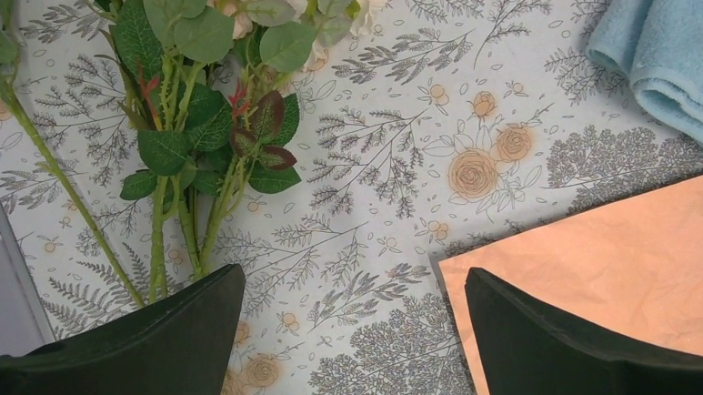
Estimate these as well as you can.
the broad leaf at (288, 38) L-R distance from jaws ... 47 millimeters left.
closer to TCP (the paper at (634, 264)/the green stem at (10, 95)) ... The paper.
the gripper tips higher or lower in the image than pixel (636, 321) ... Higher.
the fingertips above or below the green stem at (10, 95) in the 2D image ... Below.
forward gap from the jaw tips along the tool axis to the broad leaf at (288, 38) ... 178 millimeters.
